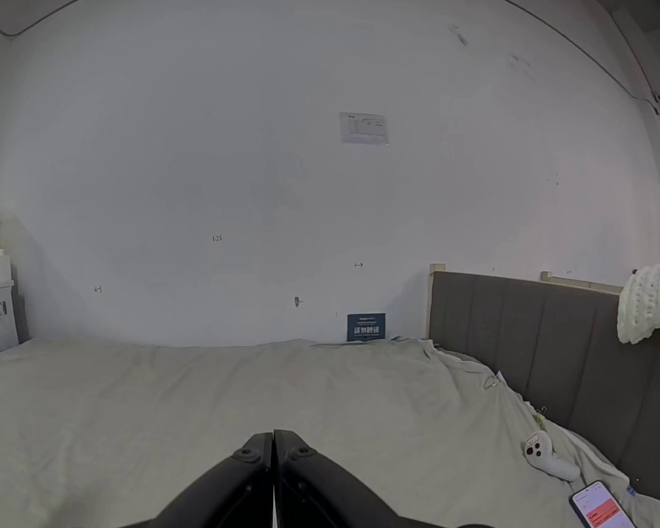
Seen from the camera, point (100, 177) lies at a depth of 1050 millimeters.
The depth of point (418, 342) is 1090 millimeters.
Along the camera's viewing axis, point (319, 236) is 1224 millimeters out.
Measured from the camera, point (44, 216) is 989 millimeters away.
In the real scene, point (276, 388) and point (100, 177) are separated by 1300 millimeters, point to point.
